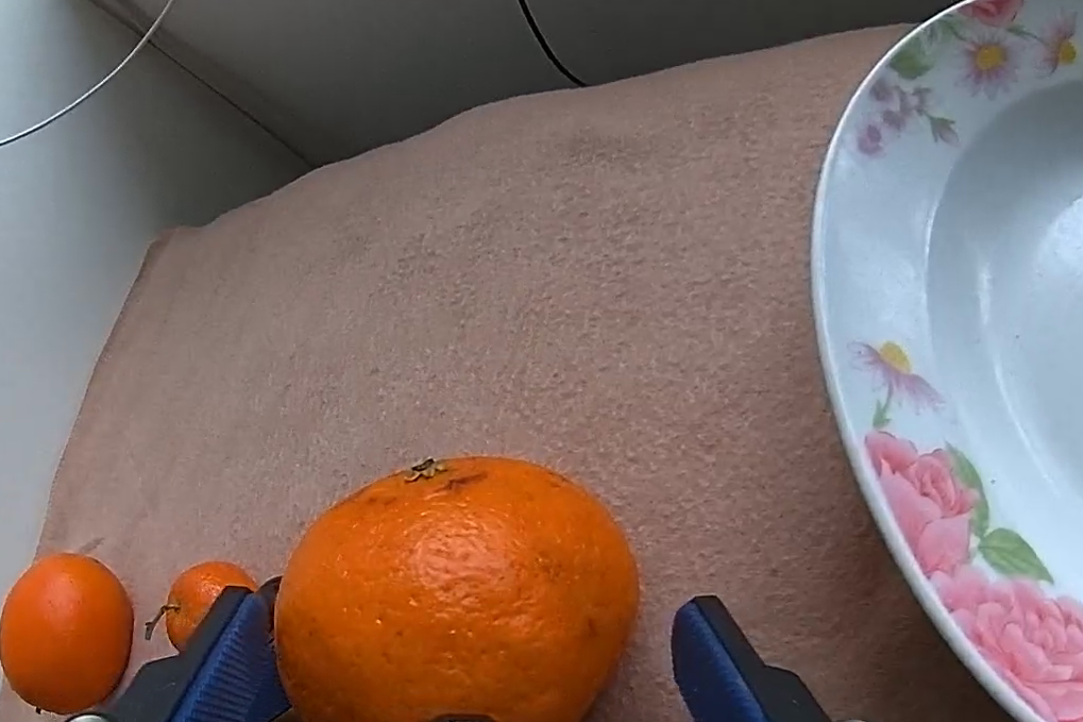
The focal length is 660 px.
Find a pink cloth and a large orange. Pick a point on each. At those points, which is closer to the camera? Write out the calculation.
Pink cloth: pixel (573, 284), depth ≈ 18.3 cm
Large orange: pixel (460, 586), depth ≈ 10.2 cm
Compare the depths: 10.2 < 18.3
Closer to the camera: large orange
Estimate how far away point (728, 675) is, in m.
0.087
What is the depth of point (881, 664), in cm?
10.2
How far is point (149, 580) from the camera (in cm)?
26.1
